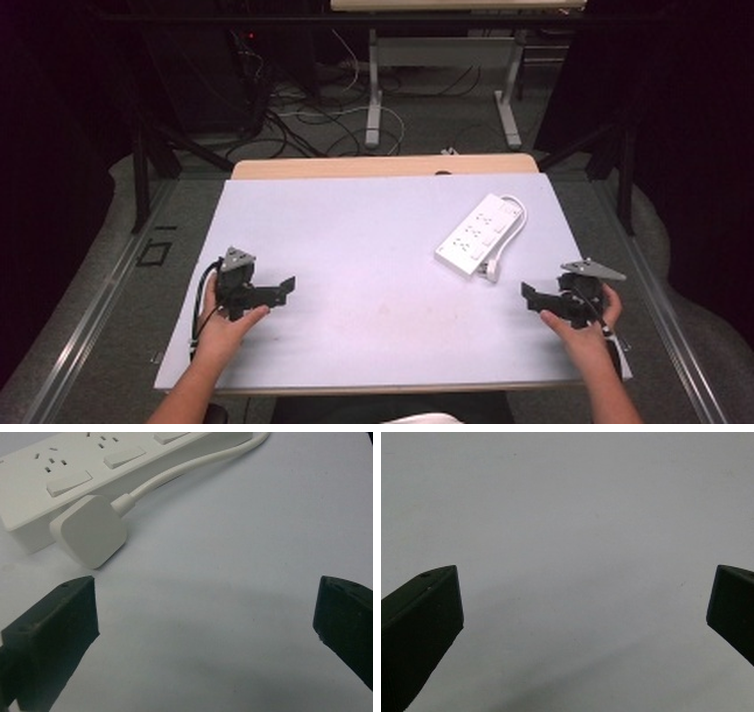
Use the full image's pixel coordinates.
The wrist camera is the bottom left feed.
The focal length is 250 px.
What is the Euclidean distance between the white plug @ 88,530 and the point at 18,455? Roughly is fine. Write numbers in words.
twelve centimetres
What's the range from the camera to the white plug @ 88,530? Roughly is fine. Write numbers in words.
fifteen centimetres
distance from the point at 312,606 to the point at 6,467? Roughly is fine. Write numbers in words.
twenty-four centimetres
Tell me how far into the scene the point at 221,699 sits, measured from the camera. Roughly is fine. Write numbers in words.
twelve centimetres
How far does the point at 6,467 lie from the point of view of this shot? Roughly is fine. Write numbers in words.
nineteen centimetres
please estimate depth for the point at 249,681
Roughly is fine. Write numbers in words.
twelve centimetres
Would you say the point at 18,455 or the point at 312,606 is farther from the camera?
the point at 18,455
